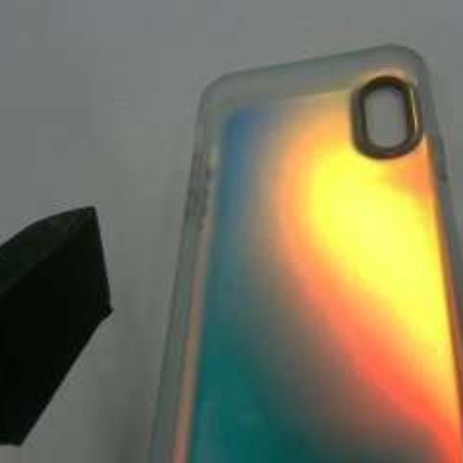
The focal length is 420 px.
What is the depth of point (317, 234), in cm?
12.1
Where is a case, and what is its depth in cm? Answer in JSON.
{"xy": [330, 290], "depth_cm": 11.3}
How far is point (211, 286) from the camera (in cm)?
12.1
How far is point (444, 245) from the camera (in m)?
0.112
